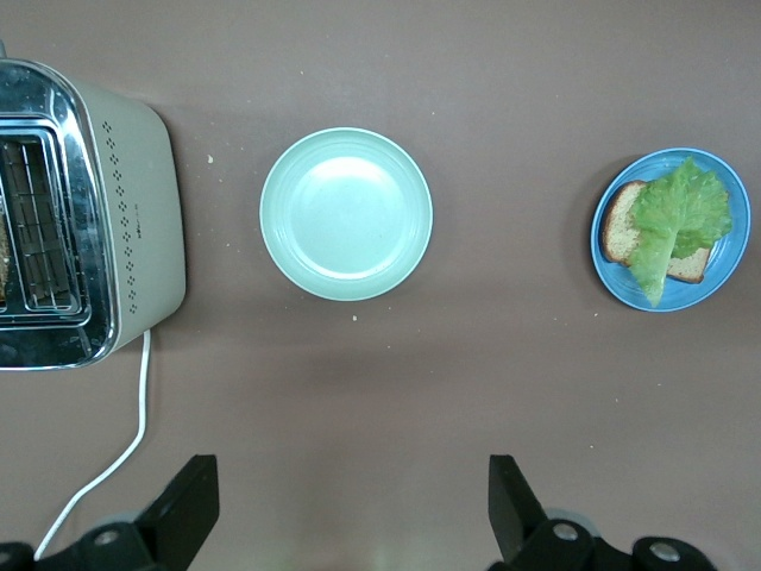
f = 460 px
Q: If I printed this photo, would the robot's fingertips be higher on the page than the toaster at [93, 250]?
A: No.
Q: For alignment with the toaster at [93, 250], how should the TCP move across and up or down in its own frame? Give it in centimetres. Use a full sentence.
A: The in-plane displacement from the gripper axis to the toaster at [93, 250] amounts to 22.6 cm left and 7.6 cm up.
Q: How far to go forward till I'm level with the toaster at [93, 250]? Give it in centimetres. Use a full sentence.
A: Measured along the approach axis, the fingertips are short of the toaster at [93, 250] by 21.3 cm.
